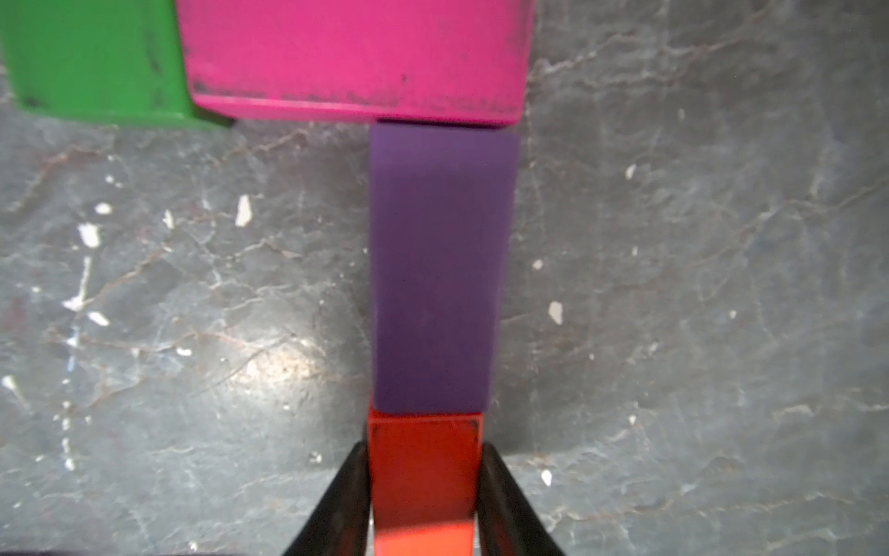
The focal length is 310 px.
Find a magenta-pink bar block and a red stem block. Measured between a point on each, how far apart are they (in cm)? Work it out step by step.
Magenta-pink bar block: pixel (356, 53), depth ≈ 5.4 cm
Red stem block: pixel (422, 477), depth ≈ 8.1 cm
Offset in the image plane ≈ 8.5 cm
Depth offset = 8.1 - 5.4 = 2.7 cm
Straight-line distance = √(offset in the image plane² + depth offset²) = √(8.5² + 2.7²) = 8.9 cm
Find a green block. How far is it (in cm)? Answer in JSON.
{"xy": [96, 58], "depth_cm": 5.2}
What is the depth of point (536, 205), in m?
0.079
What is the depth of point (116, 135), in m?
0.068
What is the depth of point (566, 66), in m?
0.070
